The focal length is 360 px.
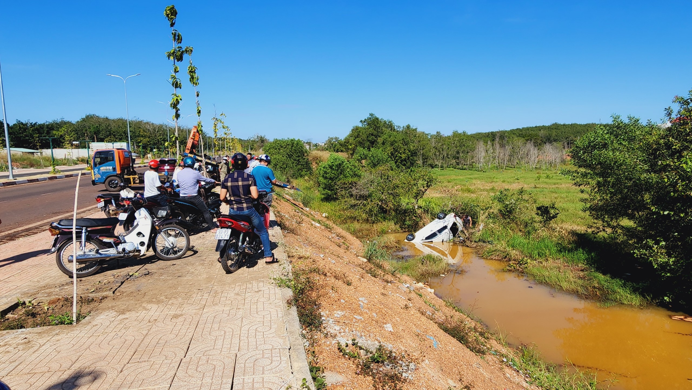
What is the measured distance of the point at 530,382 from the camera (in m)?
5.39

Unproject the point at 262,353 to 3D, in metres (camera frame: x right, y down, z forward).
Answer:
(-0.80, 1.51, 3.49)

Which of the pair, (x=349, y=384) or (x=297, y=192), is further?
(x=297, y=192)

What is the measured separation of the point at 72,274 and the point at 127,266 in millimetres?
761

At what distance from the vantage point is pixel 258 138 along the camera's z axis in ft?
212

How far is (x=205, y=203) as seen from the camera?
26.2 ft

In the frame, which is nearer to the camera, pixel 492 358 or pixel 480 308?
pixel 492 358

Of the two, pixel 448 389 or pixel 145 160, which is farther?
pixel 145 160

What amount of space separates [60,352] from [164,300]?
4.21 ft

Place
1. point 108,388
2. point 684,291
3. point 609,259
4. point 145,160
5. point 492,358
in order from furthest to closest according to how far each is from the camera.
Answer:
point 145,160, point 609,259, point 684,291, point 492,358, point 108,388

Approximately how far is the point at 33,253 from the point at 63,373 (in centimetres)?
507

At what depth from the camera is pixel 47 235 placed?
326 inches

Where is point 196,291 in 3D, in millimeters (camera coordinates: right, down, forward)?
(-2060, 1323, 5012)

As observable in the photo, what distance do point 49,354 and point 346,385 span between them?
112 inches

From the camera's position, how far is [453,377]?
4.23 meters

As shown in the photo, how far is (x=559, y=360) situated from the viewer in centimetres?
668

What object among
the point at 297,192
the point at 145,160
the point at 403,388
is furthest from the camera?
the point at 145,160

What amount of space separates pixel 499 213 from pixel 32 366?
49.2 feet

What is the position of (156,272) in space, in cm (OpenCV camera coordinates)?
(-301, 122, 580)

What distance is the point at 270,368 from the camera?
3.26 metres

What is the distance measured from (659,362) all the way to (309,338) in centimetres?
690

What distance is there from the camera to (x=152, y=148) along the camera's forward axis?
54250 millimetres

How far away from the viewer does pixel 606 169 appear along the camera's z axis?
10.2 m
